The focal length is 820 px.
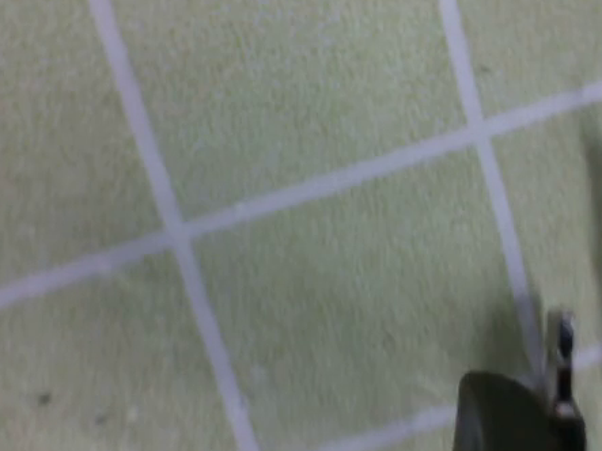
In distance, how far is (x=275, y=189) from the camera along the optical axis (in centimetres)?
12.2

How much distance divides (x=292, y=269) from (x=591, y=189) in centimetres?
4.9

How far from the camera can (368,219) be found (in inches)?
4.92

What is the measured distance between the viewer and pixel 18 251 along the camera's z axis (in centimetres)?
11.4

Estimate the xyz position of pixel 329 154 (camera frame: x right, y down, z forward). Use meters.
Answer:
(0.004, -0.011, 0.123)

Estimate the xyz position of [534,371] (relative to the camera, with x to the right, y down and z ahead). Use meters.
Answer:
(0.037, 0.023, 0.132)

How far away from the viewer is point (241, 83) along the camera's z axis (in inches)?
4.71

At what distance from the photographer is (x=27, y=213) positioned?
114 millimetres

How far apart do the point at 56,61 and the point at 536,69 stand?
0.071 meters

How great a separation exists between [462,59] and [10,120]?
0.217 ft

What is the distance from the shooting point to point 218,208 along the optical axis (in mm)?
120

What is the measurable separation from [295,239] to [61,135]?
36mm

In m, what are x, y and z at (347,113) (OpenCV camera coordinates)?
(0.007, -0.017, 0.123)

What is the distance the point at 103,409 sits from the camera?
117 mm

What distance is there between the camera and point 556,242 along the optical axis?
132 millimetres

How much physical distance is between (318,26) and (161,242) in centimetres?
3.9

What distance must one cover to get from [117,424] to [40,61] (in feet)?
0.172

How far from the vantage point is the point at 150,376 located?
0.119 meters
